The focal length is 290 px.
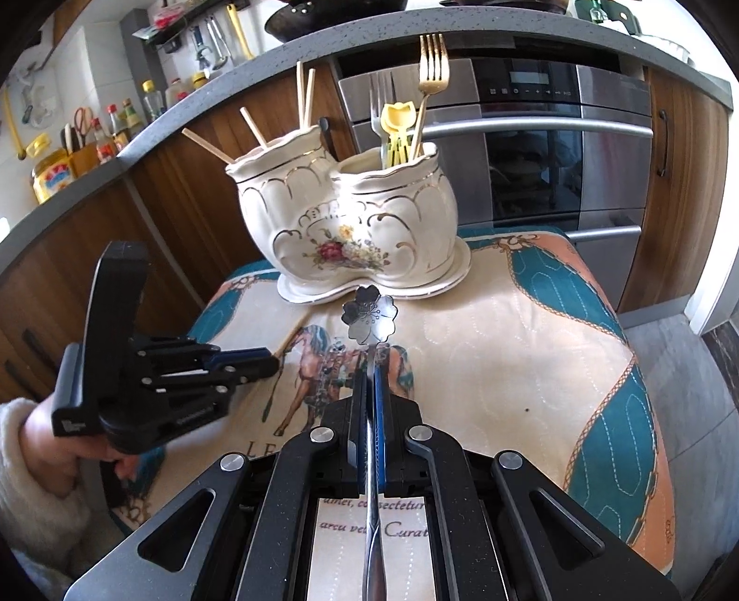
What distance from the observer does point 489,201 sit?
0.45m

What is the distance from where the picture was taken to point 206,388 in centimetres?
15.6

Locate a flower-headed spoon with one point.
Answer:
[370,315]

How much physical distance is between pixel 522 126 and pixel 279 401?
0.45 m

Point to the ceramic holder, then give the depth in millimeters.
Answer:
[343,230], 204 millimeters

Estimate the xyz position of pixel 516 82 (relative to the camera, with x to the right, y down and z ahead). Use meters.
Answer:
(0.222, -0.335, 0.305)

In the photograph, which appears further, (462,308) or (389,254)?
(462,308)

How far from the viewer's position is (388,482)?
0.07 metres

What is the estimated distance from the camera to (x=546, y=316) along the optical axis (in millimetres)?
189

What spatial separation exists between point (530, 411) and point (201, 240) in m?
0.61

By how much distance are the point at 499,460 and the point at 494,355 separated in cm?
12.8

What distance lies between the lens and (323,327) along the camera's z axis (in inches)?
9.86

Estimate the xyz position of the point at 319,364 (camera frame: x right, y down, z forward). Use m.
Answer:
(-0.039, 0.050, 0.220)

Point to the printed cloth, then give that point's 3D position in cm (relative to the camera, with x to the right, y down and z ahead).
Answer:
[512, 372], at (9.3, 4.6, 16.7)

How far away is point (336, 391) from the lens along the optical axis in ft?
0.64

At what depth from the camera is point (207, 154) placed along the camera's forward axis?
40.4 cm

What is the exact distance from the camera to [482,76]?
0.31 metres

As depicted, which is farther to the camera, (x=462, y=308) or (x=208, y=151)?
(x=208, y=151)

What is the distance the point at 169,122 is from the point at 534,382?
594 millimetres

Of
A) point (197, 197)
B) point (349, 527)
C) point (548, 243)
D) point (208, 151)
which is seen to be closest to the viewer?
point (349, 527)
